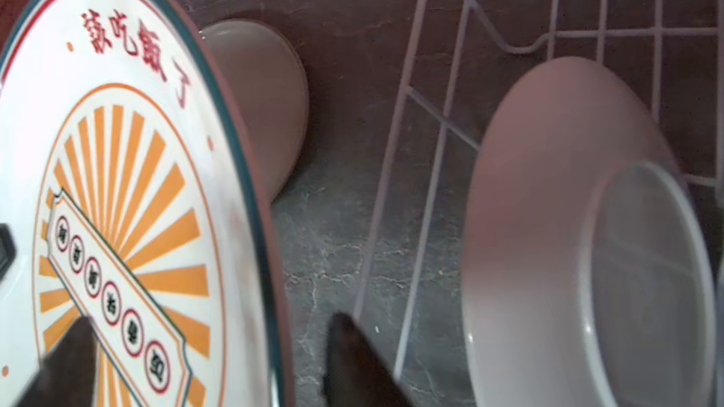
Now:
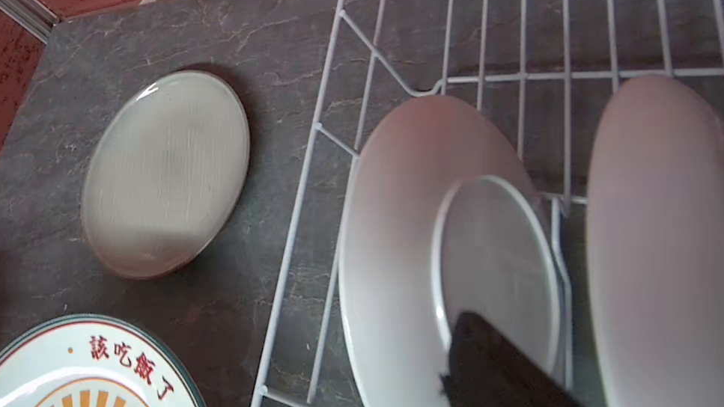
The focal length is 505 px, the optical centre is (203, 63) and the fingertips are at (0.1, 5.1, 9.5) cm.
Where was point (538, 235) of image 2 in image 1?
[692, 230]
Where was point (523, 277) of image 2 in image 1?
[675, 282]
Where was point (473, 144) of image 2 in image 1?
[623, 118]
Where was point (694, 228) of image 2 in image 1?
out of view
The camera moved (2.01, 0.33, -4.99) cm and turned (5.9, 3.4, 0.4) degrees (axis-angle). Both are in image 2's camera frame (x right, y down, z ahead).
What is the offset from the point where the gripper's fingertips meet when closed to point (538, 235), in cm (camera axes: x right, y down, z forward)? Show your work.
Same point in image 1: (692, 230)
Lens distortion: small
Corrected for the turn = (692, 230) rotated by (-5.9, -3.4, -0.4) degrees = (656, 276)
Disparity in x = 656 - 538 = 118 px
Pixels from centre = 656 - 203 = 453 px
Depth = (focal length * move right - pixels from centre * move ahead) / disparity = (505 * 2.01 - 453 * (-4.99)) / 118 = (1015.05 - (-2260.47)) / 118 = 3275.52 / 118 = 27.8 cm
Right of the camera ≈ 18.5 cm
Down from the camera ≈ 8.8 cm
Offset = (right, down, depth) - fingertips = (18.5, 8.8, 27.8) - (0.1, 5.1, 9.5) = (18.4, 3.7, 18.3) cm
Between the fingers? no
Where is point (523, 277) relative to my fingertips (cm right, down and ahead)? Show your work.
Same point in image 1: (675, 282)
Lens distortion: small
Corrected for the turn = (675, 282) rotated by (-5.9, -3.4, -0.4) degrees = (645, 330)
Disparity in x = 645 - 523 = 122 px
Pixels from centre = 645 - 203 = 442 px
Depth = (focal length * move right - pixels from centre * move ahead) / disparity = (505 * 2.01 - 442 * (-4.99)) / 122 = (1015.05 - (-2205.58)) / 122 = 3220.63 / 122 = 26.4 cm
Right of the camera ≈ 16.8 cm
Down from the camera ≈ 10.5 cm
Offset = (right, down, depth) - fingertips = (16.8, 10.5, 26.4) - (0.1, 5.1, 9.5) = (16.7, 5.4, 16.9) cm
Between the fingers? no
